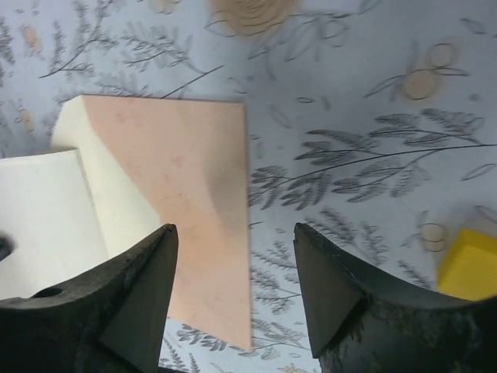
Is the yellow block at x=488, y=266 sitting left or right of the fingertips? right
